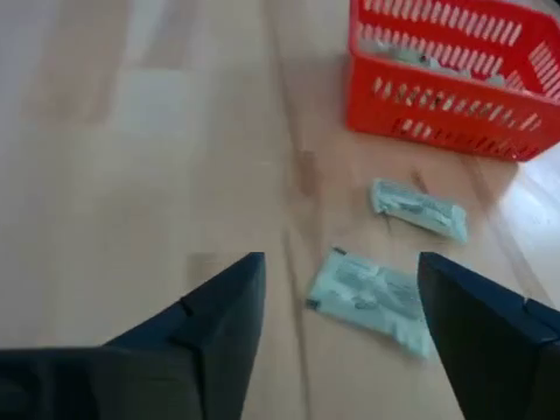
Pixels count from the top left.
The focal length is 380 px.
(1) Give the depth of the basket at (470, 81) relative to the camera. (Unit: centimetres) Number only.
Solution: 18.4
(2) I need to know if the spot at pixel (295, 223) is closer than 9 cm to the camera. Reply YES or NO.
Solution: NO
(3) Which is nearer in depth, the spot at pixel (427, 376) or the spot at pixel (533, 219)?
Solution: spot at pixel (427, 376)
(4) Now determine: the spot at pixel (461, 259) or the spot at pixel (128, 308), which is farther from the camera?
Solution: spot at pixel (461, 259)
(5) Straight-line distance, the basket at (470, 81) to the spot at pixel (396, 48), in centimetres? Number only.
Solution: 10.1
